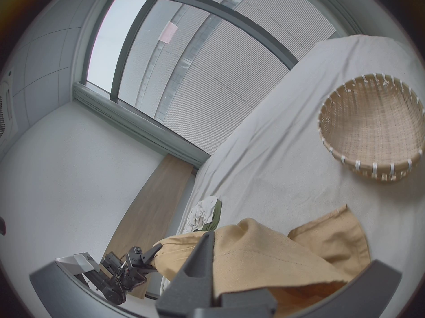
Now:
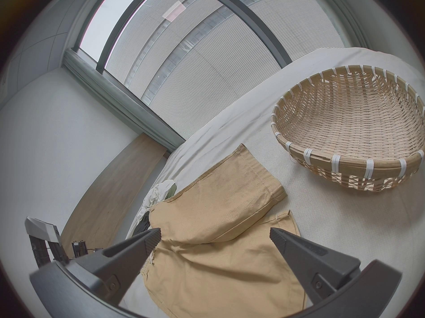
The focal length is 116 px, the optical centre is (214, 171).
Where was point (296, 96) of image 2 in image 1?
[328, 108]
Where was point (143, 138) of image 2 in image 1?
[170, 159]
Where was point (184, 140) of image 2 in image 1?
[209, 155]
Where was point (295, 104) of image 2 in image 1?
[329, 115]
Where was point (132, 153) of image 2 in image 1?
[162, 175]
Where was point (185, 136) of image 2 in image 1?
[209, 151]
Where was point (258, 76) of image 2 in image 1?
[270, 82]
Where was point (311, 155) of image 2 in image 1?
[360, 165]
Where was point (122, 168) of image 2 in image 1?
[155, 190]
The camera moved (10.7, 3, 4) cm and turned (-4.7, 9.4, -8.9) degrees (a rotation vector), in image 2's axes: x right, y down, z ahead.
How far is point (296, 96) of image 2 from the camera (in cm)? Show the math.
Match in image 1: (328, 108)
Lens distortion: too large to triangulate
Estimated depth ≈ 19.6 cm
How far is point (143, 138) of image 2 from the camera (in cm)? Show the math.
Match in image 1: (170, 159)
Lens distortion: too large to triangulate
Estimated depth ≈ 126.3 cm
